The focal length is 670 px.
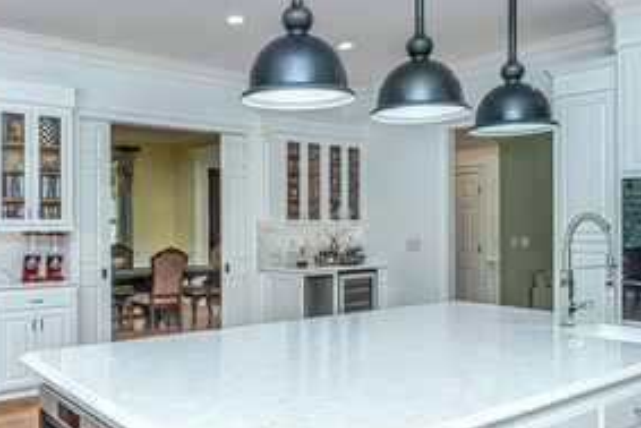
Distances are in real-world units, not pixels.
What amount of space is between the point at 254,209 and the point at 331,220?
0.89 meters

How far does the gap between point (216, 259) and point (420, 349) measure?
699 cm

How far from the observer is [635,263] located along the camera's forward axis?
4.35 m

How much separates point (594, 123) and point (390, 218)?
2676 mm

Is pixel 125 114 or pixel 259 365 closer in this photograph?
pixel 259 365

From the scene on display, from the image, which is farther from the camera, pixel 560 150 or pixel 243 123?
pixel 243 123

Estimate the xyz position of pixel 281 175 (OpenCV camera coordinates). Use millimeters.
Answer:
(-405, -366, 6576)

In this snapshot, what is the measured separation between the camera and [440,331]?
9.03 ft

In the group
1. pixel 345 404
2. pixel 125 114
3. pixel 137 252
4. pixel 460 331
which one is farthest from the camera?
pixel 137 252

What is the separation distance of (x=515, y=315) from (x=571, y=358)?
0.97 meters

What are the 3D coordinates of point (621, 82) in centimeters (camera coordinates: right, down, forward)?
(188, -82, 446)

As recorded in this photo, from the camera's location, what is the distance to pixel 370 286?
693cm

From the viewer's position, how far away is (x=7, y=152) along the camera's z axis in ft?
15.9

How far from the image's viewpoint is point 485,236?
28.4ft

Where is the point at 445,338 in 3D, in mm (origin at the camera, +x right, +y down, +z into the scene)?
(467, 484, 2595)

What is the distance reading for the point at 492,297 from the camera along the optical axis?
8.21m

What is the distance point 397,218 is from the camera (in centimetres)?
691

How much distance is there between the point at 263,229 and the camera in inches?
261

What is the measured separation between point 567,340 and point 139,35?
3929 mm

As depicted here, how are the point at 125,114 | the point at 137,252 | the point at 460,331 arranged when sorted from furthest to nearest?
the point at 137,252, the point at 125,114, the point at 460,331

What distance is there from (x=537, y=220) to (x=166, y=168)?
5334 mm

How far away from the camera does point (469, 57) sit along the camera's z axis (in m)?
6.09

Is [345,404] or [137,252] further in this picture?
[137,252]
